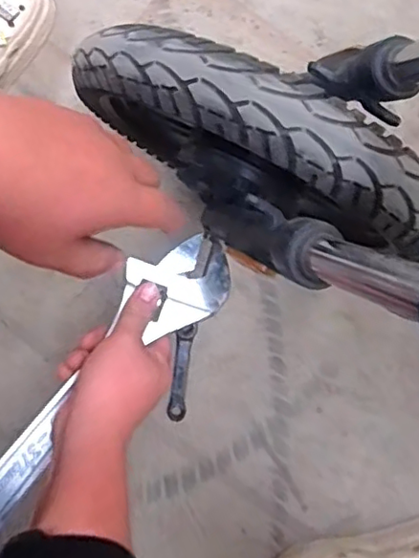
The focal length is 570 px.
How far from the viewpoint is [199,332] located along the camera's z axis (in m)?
0.77

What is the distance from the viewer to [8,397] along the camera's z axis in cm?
77.6

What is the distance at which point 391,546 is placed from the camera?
2.492 feet

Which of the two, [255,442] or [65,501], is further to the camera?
[255,442]

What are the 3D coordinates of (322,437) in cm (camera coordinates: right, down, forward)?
(13.8, 18.1, 79.3)

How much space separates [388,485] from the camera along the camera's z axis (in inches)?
31.52

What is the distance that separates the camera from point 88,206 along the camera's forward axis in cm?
29.9

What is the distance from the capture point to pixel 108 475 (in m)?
0.43

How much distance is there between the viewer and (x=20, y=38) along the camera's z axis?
0.69 meters

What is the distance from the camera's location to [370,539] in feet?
2.55

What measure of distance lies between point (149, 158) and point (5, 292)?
0.25m

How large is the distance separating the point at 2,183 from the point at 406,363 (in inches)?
24.05

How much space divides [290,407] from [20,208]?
572mm

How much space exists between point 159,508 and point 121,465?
0.36 m

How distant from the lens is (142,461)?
783mm

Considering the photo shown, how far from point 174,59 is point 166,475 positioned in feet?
1.82

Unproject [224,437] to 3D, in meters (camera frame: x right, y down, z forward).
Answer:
(0.016, 0.180, 0.783)

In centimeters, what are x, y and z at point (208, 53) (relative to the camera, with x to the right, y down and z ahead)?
(-0.1, -15.7, 37.3)

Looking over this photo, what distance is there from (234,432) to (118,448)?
1.164ft
